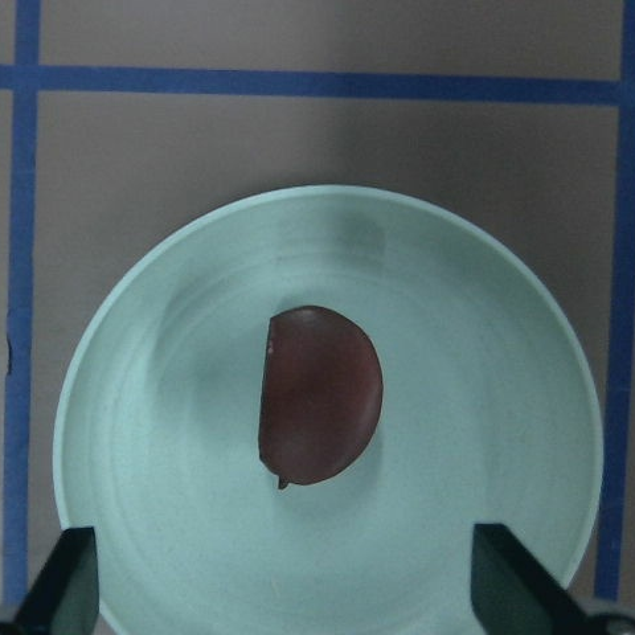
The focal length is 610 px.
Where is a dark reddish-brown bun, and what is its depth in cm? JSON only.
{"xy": [319, 394], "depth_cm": 20.6}
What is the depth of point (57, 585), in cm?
11.8
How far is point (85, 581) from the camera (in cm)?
13.4
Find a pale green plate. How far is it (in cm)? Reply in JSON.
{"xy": [176, 398], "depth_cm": 24.3}
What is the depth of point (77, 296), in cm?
24.6
